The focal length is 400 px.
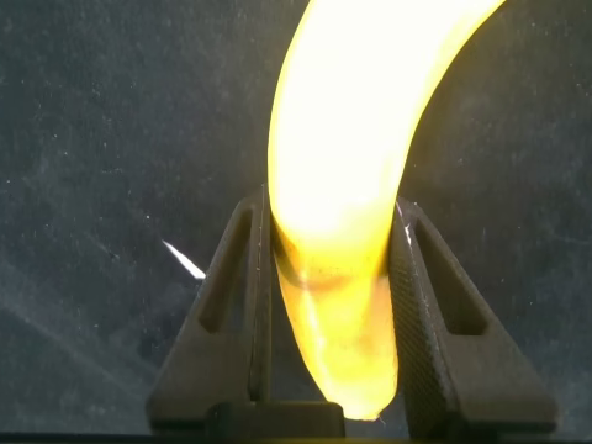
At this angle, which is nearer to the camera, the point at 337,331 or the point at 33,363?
the point at 337,331

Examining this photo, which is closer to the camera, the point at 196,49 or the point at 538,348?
the point at 196,49

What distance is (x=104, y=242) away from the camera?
0.133m

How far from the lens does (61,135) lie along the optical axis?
0.116m

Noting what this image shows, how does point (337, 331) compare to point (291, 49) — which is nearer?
point (291, 49)

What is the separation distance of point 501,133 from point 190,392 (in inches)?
4.46

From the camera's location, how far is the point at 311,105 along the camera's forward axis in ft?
0.312

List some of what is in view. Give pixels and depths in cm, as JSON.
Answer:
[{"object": "yellow banana", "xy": [361, 147], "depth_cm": 9.8}]

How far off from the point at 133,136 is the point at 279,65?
0.047 m

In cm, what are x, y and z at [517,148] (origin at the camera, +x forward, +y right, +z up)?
(12.6, 7.0, 2.3)

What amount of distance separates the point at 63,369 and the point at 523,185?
0.186 metres

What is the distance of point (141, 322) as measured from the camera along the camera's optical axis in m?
0.151

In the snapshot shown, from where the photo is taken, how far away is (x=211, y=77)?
111 millimetres

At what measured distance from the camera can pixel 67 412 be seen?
0.173 meters

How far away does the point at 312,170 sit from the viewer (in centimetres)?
10.1

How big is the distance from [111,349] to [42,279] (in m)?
0.038

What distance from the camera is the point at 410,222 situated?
10.5 centimetres

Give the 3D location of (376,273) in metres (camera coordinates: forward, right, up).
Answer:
(0.113, 0.023, -0.014)
